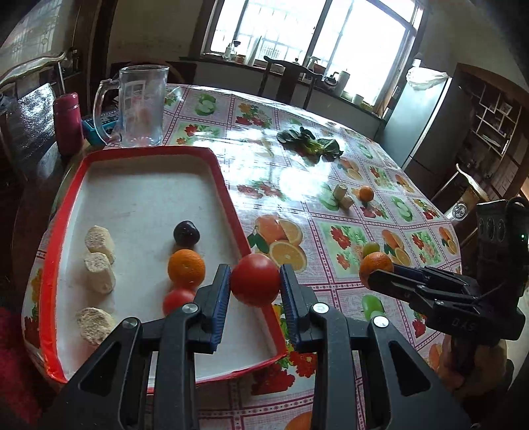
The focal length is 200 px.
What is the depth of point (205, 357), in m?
0.138
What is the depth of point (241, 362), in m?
0.142
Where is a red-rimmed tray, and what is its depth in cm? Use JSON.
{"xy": [136, 193], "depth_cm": 23.7}
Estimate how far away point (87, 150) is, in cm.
28.1
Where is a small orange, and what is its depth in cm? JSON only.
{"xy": [186, 268], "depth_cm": 16.2}
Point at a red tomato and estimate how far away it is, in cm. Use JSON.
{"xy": [254, 281], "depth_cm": 11.2}
